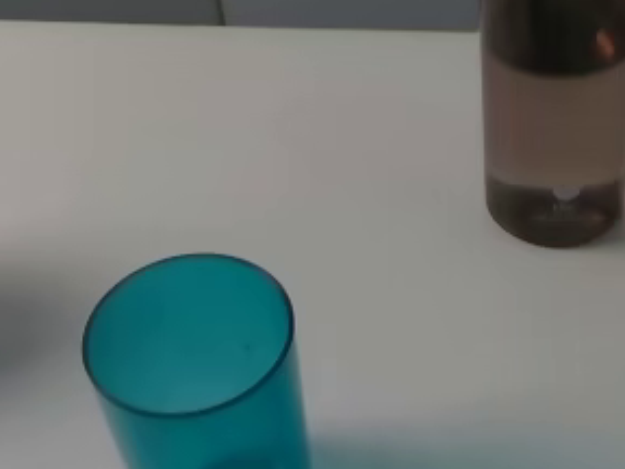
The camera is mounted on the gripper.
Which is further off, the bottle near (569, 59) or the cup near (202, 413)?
the bottle
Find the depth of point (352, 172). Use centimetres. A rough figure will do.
62 centimetres
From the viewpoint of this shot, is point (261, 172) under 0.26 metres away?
no
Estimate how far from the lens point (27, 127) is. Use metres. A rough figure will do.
0.66 metres
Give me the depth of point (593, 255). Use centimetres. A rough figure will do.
57 centimetres
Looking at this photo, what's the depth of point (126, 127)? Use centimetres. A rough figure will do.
65 centimetres
